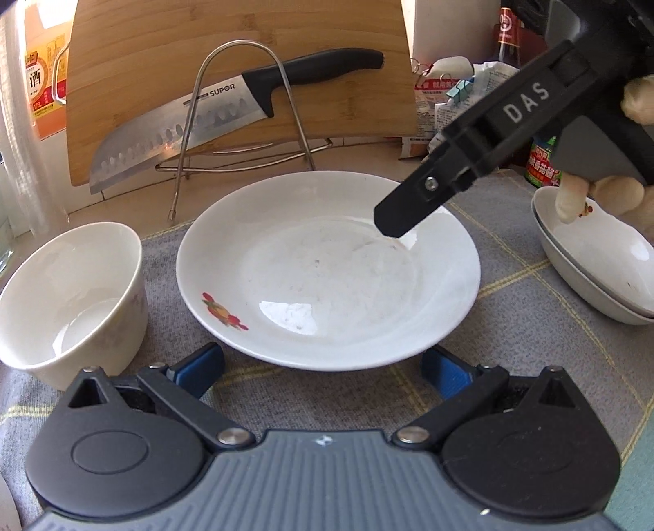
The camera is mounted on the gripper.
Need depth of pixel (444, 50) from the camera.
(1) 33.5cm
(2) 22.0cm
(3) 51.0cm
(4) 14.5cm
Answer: (1)
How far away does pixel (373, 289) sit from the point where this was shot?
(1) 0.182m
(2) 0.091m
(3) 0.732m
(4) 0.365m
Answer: (1)
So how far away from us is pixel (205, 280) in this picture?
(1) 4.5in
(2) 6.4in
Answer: (2)
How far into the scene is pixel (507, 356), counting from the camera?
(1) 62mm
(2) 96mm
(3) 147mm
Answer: (3)
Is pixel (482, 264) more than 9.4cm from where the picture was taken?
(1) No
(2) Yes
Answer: (2)
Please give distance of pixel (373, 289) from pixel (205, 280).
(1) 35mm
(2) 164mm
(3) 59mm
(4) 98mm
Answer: (4)
